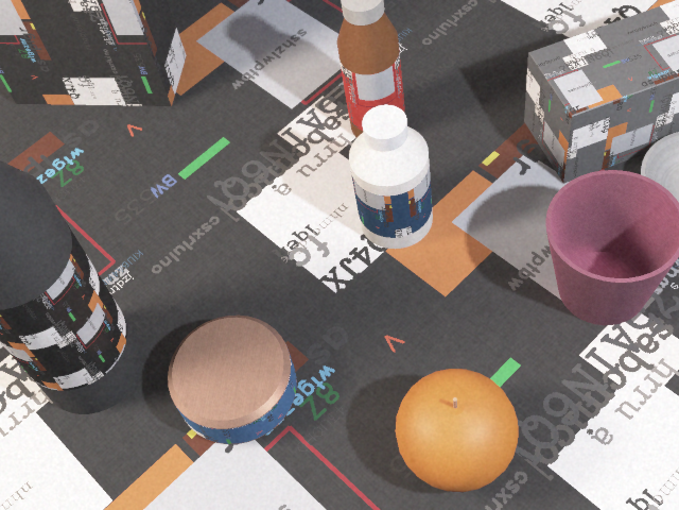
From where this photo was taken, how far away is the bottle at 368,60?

70.3cm or so.

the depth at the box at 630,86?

Depth: 68.3cm.

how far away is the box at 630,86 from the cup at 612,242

Roughly 11.0cm.

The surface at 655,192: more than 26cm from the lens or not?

yep

